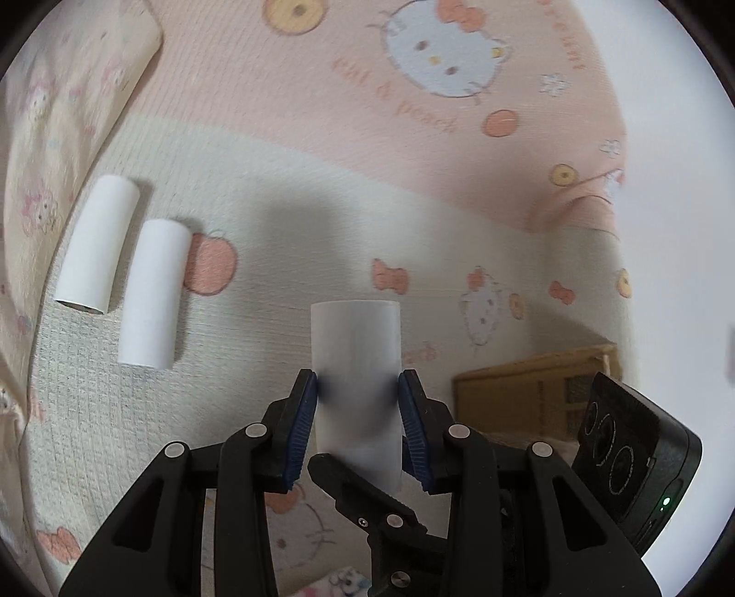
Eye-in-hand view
Point to a cardboard box. Answer in JSON.
=> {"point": [528, 391]}
